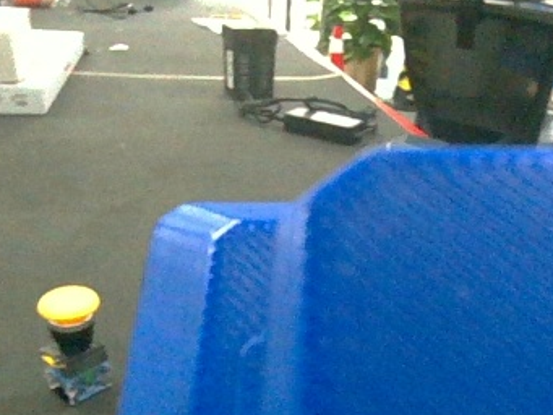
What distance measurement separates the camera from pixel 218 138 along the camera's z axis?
110.5 centimetres

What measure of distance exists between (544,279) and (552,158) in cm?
1.8

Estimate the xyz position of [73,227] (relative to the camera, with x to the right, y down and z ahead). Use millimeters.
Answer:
(-228, 25, 769)

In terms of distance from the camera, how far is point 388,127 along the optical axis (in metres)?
1.225

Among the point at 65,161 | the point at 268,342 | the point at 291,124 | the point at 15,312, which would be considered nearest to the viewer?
the point at 268,342

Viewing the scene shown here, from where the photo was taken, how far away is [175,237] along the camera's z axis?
4.04 inches

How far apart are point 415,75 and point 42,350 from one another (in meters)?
1.666

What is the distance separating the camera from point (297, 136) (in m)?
1.135

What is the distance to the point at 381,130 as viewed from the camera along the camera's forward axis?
1.193 meters

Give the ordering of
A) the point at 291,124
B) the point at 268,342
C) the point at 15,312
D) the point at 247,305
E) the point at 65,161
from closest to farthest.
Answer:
1. the point at 268,342
2. the point at 247,305
3. the point at 15,312
4. the point at 65,161
5. the point at 291,124

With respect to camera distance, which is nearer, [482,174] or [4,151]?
[482,174]

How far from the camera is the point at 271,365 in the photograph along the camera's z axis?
64 millimetres

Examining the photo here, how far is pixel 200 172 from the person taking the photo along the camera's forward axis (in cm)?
95.7

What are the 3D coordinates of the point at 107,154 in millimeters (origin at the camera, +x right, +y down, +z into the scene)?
(-243, -74, 1001)

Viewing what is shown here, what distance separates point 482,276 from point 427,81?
1.973 metres

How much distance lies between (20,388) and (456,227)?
0.491 m

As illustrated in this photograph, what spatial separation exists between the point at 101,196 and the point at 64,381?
41.3cm

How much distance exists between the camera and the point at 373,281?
0.228ft

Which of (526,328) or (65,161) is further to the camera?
(65,161)

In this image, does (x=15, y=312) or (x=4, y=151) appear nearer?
(x=15, y=312)

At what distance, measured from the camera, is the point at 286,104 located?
1.220m

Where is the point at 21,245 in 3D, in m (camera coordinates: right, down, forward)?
(-0.269, 0.042, 0.723)
